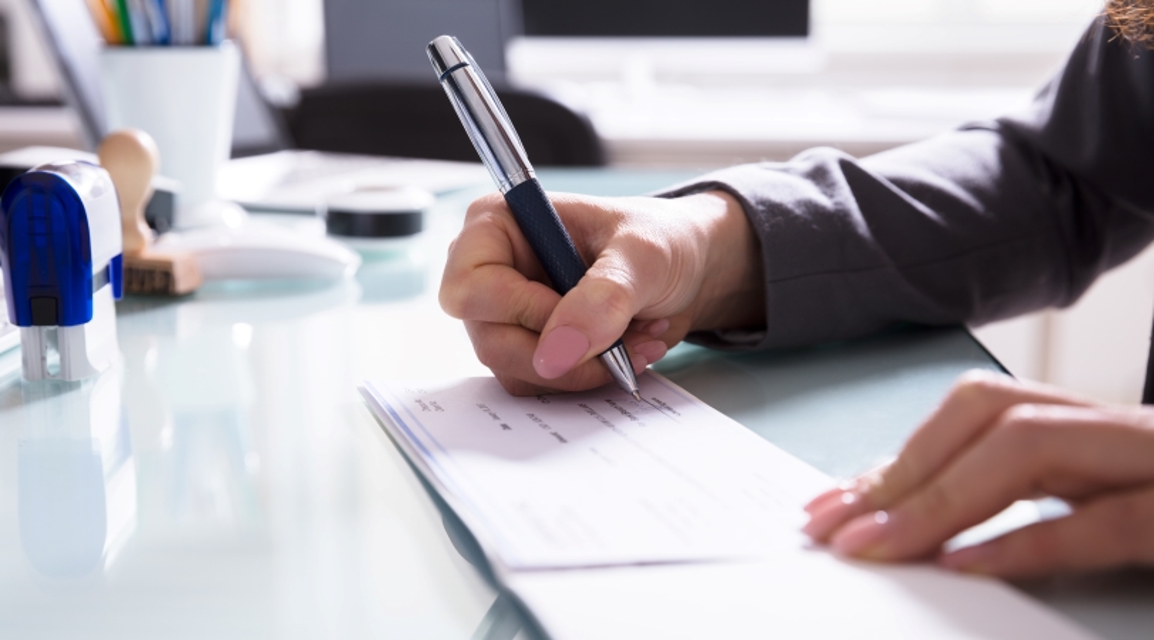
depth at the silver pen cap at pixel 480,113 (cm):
56
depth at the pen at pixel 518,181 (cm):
56
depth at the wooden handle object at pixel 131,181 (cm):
69
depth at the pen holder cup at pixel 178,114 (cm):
82
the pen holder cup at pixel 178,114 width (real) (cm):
7
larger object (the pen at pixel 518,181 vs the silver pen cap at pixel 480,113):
pen
